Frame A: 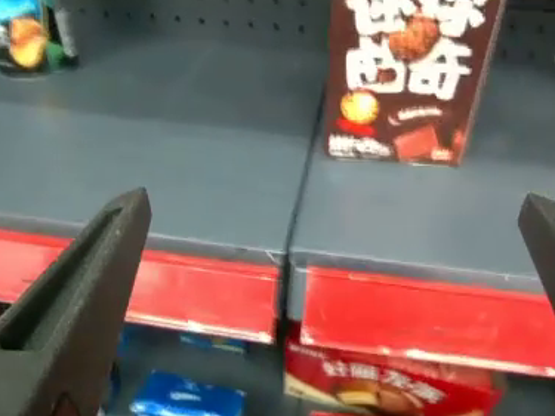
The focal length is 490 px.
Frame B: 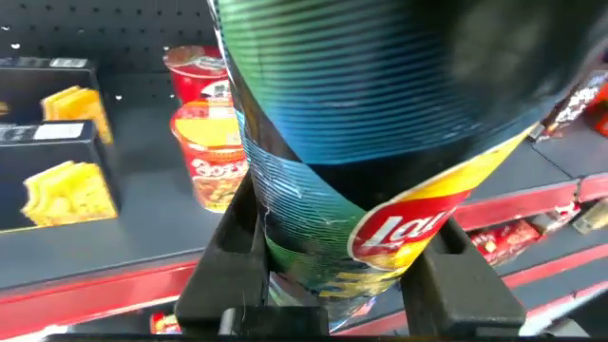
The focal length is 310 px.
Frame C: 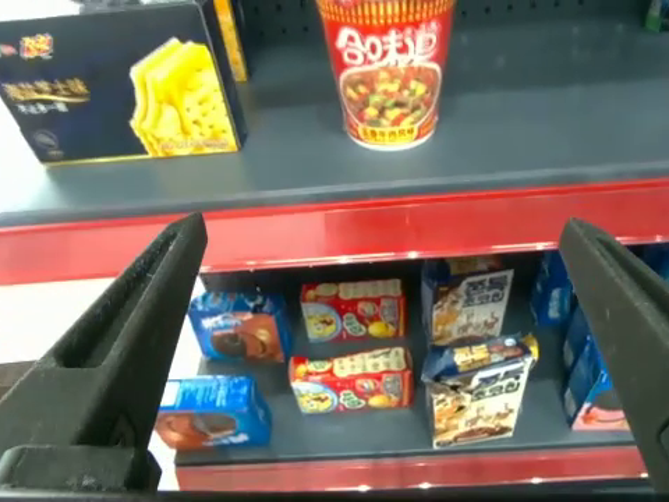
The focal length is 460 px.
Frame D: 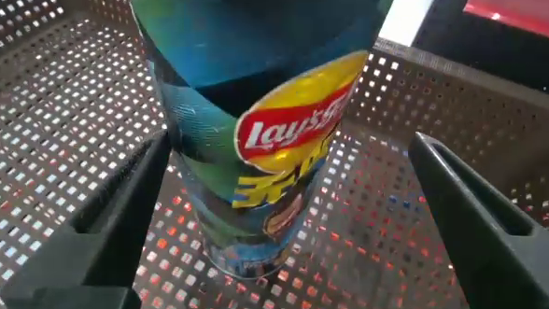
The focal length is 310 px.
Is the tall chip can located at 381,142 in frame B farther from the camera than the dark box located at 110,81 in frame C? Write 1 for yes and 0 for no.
0

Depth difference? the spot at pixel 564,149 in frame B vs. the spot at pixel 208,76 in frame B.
9.2 inches

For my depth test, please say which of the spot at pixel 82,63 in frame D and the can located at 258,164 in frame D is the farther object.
the spot at pixel 82,63 in frame D

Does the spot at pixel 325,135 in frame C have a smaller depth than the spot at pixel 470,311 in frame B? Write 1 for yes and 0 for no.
0

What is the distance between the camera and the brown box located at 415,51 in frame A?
10.0 inches

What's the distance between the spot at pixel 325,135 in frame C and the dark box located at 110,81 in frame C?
5.8 inches

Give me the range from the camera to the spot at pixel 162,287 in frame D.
8.2 inches

